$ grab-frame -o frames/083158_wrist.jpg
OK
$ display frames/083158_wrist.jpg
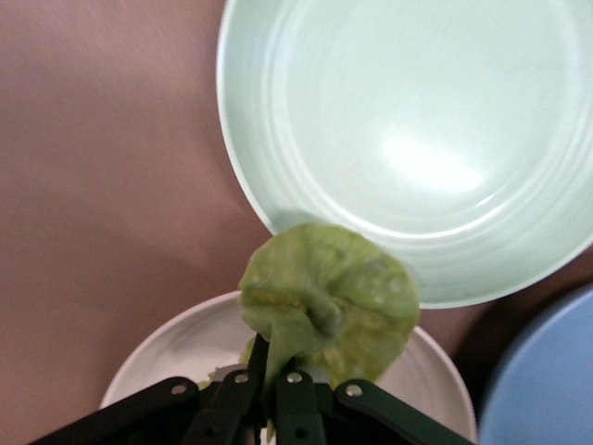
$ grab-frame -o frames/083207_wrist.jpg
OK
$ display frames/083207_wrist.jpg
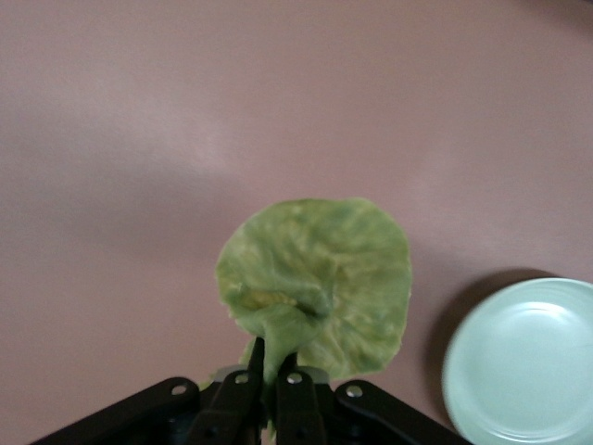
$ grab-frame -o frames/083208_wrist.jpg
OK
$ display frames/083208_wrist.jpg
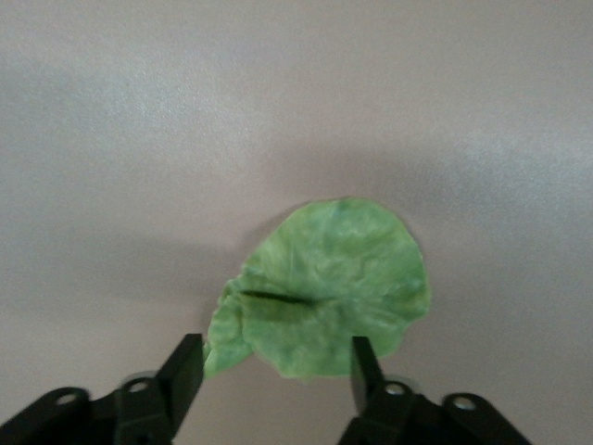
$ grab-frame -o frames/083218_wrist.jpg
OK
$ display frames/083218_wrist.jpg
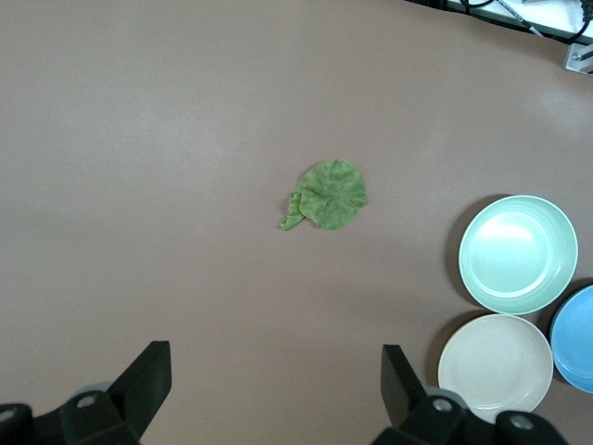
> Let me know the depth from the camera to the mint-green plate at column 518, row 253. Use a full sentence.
The mint-green plate at column 518, row 253 sits about 599 mm away.
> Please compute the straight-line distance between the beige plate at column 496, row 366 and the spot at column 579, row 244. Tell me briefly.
It comes to 253 mm.
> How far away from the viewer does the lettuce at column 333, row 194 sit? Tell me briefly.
About 581 mm.
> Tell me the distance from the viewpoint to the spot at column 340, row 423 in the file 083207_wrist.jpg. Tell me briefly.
Somewhere near 107 mm.
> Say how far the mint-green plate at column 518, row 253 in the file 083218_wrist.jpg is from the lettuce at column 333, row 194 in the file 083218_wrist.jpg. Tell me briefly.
Approximately 329 mm.
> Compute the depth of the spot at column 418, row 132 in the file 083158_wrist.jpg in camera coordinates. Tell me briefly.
Depth: 176 mm.
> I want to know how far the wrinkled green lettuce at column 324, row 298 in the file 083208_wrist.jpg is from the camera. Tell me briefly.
212 mm.
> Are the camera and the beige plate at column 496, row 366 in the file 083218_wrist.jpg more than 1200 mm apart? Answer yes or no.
No
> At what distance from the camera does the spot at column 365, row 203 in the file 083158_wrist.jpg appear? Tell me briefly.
180 mm.
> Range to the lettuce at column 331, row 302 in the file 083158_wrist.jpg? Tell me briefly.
Around 148 mm.
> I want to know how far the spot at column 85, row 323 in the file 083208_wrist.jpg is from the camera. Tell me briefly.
Roughly 228 mm from the viewpoint.
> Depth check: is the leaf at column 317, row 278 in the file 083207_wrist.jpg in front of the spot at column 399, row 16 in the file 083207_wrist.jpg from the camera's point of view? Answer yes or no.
Yes
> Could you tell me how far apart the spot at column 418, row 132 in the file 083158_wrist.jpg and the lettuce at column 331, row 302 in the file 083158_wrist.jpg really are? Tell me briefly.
Somewhere around 94 mm.
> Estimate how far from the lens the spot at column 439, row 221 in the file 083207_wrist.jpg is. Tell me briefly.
It's about 361 mm away.
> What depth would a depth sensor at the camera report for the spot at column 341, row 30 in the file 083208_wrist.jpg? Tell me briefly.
I'd say 187 mm.
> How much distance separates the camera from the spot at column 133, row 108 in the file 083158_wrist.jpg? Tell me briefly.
Around 176 mm.
